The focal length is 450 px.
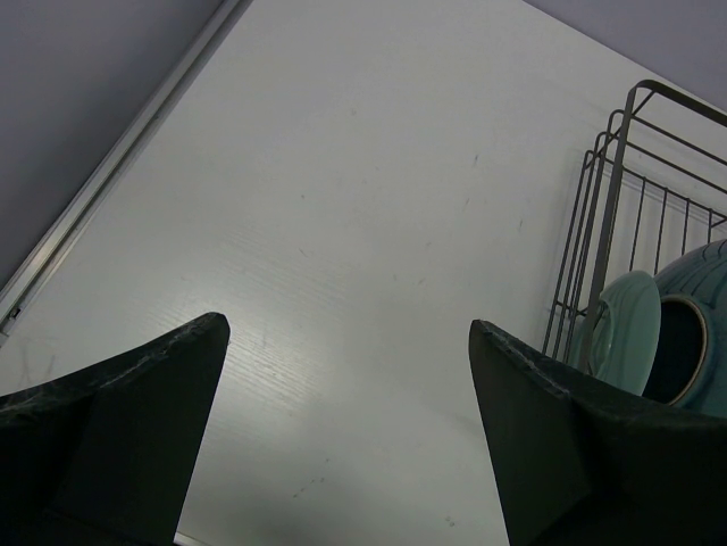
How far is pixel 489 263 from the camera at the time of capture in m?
0.45

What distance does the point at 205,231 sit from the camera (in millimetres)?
402

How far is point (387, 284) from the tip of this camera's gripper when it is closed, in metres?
0.28

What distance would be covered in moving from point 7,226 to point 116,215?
0.08 m

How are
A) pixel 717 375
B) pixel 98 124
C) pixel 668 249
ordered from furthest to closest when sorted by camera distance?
pixel 668 249 > pixel 98 124 > pixel 717 375

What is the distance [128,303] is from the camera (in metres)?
0.37

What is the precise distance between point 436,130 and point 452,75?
81mm

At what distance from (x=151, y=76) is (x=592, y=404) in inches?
19.69

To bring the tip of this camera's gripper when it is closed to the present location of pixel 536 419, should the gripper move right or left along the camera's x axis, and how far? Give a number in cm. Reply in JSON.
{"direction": "right", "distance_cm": 4.2}

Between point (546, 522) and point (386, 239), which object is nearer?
point (546, 522)

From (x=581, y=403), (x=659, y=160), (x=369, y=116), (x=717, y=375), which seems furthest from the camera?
(x=659, y=160)

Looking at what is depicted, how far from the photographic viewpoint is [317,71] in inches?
18.76

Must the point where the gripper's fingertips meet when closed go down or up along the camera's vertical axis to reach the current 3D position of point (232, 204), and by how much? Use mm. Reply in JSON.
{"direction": "up", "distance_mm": 84}

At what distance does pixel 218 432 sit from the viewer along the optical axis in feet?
1.18

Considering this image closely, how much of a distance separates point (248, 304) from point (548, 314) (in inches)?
11.62

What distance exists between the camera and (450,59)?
52.1 centimetres

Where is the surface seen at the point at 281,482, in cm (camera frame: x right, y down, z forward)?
(-6.6, 16.5, 35.7)

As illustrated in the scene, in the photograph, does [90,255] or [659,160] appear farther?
[659,160]

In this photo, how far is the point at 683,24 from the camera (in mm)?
541

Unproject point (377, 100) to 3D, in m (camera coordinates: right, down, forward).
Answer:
(0.015, -0.191, 0.482)

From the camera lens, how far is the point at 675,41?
56.0 cm

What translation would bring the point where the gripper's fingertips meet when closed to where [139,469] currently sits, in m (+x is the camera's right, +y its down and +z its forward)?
(-0.042, 0.024, -0.055)

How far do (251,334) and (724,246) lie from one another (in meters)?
0.38

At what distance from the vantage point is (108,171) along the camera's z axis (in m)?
0.40

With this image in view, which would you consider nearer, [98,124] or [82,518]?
[82,518]

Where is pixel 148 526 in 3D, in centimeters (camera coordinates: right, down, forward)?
(-4.8, 5.5, 9.9)

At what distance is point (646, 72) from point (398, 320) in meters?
0.50
